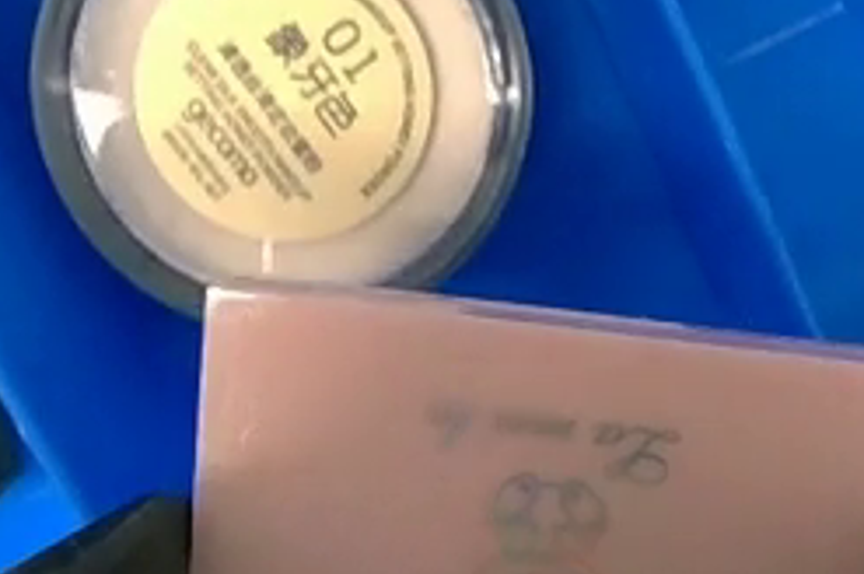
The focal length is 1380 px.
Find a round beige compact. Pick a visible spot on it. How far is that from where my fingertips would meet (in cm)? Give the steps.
Where the fingertips would meet: pixel (533, 530), depth ≈ 14.9 cm
Round beige compact: pixel (281, 40), depth ≈ 17.0 cm
Ahead = object depth − fingertip depth = 17.0 − 14.9 = 2.1 cm
Right of the fingertips ≈ -3.2 cm
Down from the fingertips ≈ -5.8 cm
Total distance = √(ahead² + right² + down²) = √(2.1² + (-3.2)² + (-5.8)²) = 6.9 cm
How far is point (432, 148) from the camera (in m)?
0.175
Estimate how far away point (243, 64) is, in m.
0.170
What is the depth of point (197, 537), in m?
0.140
